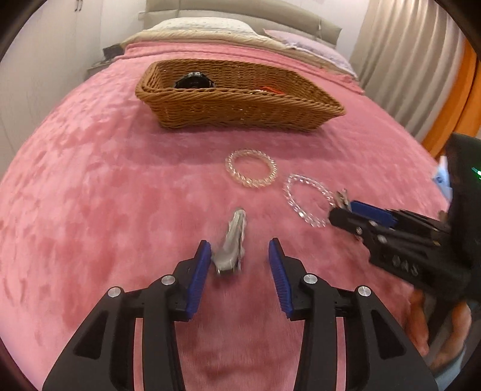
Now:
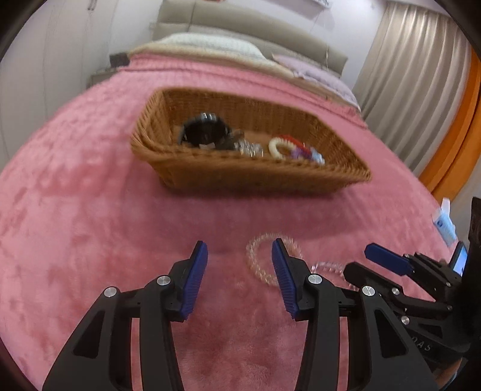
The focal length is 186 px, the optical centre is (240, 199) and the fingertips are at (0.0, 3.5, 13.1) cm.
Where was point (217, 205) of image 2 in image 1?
[203, 135]
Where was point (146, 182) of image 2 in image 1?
[147, 126]
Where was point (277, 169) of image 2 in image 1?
[253, 96]
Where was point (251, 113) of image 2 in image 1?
[235, 73]
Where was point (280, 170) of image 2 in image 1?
[255, 97]
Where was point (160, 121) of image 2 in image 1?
[157, 82]
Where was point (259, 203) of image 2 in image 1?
[239, 133]
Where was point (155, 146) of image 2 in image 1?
[153, 89]
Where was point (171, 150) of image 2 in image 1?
[164, 89]
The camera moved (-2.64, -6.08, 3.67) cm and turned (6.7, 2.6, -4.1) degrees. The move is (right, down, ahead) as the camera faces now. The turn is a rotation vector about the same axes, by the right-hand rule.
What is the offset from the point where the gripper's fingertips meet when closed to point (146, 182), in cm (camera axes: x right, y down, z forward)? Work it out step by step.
In image 1: (147, 126)
Lens distortion: too large to triangulate
Estimated depth ≈ 16.8 cm
Right of the camera ≈ -9.4 cm
Down from the camera ≈ -1.6 cm
From the fingertips = (right, down, depth) − fingertips = (-9.4, -1.6, 16.8) − (0.0, 3.5, 13.1) = (-9.4, -5.1, 3.7) cm
Between the fingers? no
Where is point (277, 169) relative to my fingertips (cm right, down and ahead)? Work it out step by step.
In image 1: (253, 96)
Lens distortion: too large to triangulate
Estimated depth ≈ 14.7 cm
Right of the camera = (x − centre x) × depth / focal length = (277 − 240) × 14.7 / 186 = 2.9 cm
Down from the camera = (y − centre y) × depth / focal length = (169 − 199) × 14.7 / 186 = -2.4 cm
From the fingertips = (right, down, depth) − fingertips = (2.9, -2.4, 14.7) − (0.0, 3.5, 13.1) = (2.9, -5.9, 1.6) cm
Between the fingers? no
